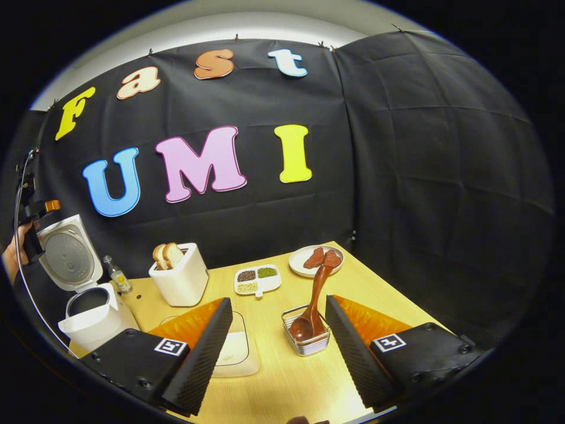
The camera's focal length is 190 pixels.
**Question:** Estimate, in the real 3D scene, the distance from the surface at (268, 256) to the surface at (304, 137). (Unit: centimeters) Leave out the unit.
**Answer:** 67.9

**Question:** Please report the distance between the lens and the plate @ (299, 264). (Unit: centimeters) Leave out the unit.
**Answer:** 66.0

**Question:** At which pixel can you see a wooden spoon, and how far away, in centimeters?
**Answer:** (312, 301), 32.4 cm

